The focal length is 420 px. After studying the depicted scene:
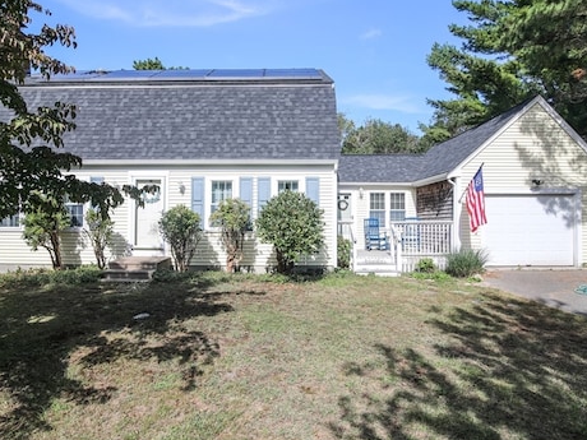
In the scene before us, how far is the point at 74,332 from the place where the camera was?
239 inches

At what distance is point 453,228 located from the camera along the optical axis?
1298cm

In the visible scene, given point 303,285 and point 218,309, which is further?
point 303,285

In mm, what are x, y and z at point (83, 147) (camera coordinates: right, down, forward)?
(-6342, -2197, 12260)

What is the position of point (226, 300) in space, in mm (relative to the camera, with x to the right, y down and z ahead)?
(-1334, 1581, 8238)

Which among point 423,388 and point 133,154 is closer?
point 423,388

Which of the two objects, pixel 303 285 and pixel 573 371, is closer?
pixel 573 371

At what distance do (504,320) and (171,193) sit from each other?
29.1 ft

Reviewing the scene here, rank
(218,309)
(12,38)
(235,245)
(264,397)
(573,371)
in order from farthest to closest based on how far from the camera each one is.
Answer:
(235,245) → (218,309) → (573,371) → (264,397) → (12,38)

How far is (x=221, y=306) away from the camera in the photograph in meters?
7.67

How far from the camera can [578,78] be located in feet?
51.0

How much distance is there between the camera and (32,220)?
36.0 feet

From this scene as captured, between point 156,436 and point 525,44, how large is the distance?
13214 mm

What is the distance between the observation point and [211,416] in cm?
383

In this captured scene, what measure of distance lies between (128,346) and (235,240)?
6370mm

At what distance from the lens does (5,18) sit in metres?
3.20

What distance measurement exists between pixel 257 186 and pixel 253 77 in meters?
4.88

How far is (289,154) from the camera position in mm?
11979

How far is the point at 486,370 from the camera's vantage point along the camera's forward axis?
5.10 metres

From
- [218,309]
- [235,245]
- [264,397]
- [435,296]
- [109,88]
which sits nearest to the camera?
[264,397]

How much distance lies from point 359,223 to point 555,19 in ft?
30.1

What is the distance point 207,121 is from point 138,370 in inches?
381

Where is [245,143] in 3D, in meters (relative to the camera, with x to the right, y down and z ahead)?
(-1.43, -2.27, 12.35)
